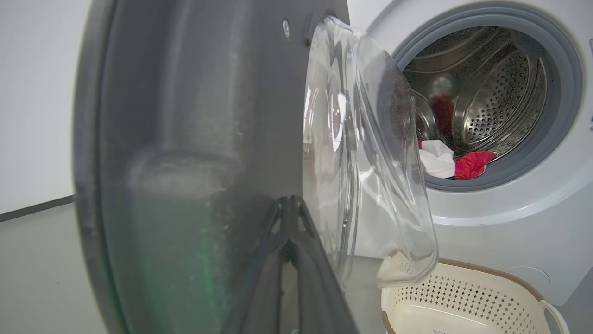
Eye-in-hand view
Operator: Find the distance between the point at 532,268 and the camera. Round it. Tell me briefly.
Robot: Its depth is about 44cm.
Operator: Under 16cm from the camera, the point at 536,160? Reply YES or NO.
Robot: NO.
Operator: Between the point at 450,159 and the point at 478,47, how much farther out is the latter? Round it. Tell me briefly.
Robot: My estimate is 8cm.
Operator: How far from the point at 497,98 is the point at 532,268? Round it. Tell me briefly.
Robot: roughly 44cm
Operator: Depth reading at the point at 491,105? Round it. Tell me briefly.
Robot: Maybe 63cm.
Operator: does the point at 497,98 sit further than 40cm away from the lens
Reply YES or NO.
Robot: YES.
